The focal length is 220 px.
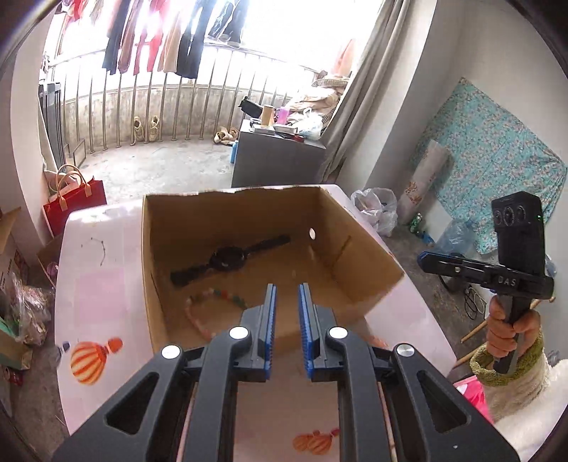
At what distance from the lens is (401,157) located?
1492 millimetres

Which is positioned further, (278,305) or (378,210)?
(378,210)

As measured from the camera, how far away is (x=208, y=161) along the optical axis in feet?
5.272

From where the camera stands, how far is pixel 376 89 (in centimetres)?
116.5

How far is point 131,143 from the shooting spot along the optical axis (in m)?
1.531

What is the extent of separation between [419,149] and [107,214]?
2.035 meters

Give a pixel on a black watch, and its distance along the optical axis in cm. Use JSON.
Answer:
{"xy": [227, 261], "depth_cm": 31.7}

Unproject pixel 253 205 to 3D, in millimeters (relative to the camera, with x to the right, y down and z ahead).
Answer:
(-47, -51, 330)

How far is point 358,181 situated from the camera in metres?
1.554

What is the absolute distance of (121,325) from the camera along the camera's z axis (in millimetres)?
203

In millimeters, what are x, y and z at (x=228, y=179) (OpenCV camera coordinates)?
(-391, -418, 1471)

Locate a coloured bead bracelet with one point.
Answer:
[209, 309]

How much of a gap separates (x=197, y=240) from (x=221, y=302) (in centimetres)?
10.6

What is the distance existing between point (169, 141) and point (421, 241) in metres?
2.468

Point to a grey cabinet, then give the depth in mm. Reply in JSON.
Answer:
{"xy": [277, 160], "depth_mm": 1291}

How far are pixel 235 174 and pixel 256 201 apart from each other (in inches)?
43.23

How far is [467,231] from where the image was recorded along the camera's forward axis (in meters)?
1.196

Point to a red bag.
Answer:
[75,204]

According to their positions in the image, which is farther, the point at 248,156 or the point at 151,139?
the point at 151,139

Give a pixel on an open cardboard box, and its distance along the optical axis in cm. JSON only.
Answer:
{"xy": [366, 259], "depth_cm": 30.8}

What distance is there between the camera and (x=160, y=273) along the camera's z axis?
0.913 ft

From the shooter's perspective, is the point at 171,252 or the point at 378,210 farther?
the point at 378,210
